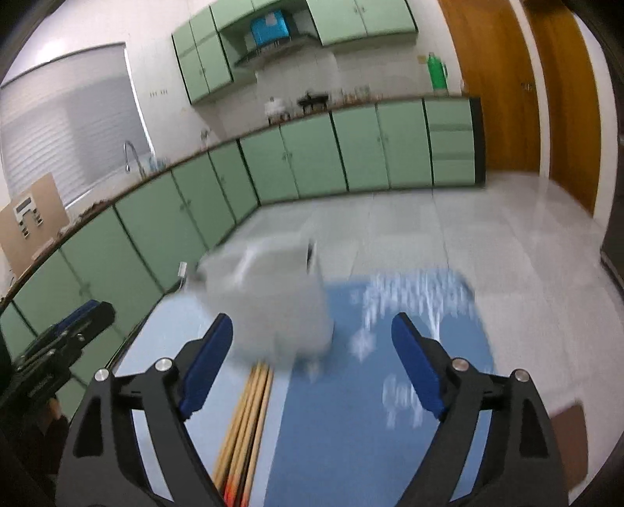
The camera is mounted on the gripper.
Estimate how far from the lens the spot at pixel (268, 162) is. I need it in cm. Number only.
208.8
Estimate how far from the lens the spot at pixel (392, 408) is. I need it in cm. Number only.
19.0
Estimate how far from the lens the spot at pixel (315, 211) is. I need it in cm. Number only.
194.5
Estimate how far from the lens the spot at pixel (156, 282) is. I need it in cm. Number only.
132.2
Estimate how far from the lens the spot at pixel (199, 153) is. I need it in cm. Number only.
162.4
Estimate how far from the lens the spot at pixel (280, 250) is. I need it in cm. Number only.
26.2
